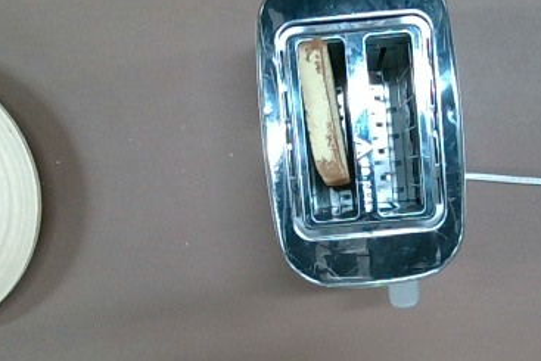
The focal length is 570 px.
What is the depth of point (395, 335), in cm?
64.2
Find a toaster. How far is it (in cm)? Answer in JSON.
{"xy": [361, 125], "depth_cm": 44.4}
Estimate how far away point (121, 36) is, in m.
0.61
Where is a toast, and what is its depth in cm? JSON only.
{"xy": [325, 112], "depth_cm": 39.4}
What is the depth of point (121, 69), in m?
0.61
